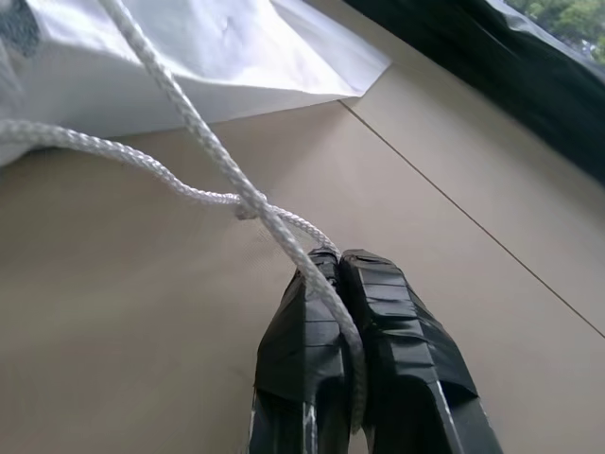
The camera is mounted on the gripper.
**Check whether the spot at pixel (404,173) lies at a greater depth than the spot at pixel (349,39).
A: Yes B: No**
B

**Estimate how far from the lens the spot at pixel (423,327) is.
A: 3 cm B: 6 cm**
B

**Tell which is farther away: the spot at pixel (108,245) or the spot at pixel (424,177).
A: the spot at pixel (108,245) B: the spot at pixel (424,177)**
B

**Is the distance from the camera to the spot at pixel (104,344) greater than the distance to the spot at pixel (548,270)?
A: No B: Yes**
A

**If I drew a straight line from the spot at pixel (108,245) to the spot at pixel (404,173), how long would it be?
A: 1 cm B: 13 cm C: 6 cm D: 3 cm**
B

